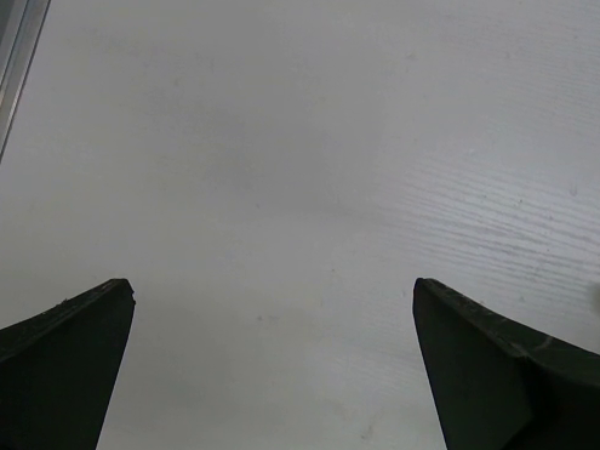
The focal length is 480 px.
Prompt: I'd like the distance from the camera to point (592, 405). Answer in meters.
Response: Depth: 0.063 meters.

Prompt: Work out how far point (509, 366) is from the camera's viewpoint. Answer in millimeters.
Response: Maybe 85 millimeters.

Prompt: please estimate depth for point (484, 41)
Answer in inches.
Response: Roughly 12.2 inches from the viewpoint.

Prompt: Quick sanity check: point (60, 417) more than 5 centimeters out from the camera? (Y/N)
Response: Y

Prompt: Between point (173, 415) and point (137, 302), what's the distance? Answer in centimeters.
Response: Roughly 7.5 centimeters in a straight line.

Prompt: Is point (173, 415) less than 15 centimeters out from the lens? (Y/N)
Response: N

